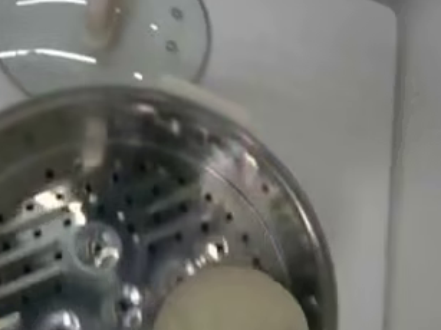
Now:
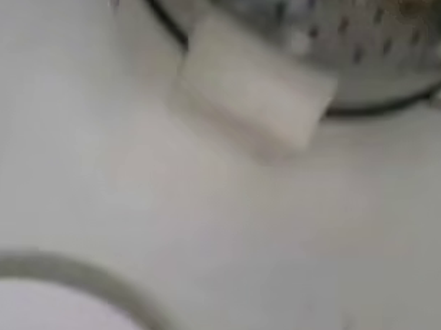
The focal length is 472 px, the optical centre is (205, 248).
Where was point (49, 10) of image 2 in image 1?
out of view
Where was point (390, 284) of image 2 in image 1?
out of view
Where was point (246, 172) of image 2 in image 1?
out of view
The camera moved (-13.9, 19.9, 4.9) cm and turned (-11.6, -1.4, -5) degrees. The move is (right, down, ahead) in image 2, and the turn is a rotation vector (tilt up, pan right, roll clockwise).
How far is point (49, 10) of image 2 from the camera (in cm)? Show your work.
In image 1: out of view, so can't triangulate
Depth by eye ≈ 43.0 cm
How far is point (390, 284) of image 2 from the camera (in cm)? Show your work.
In image 1: out of view, so can't triangulate
Depth by eye ≈ 48.0 cm
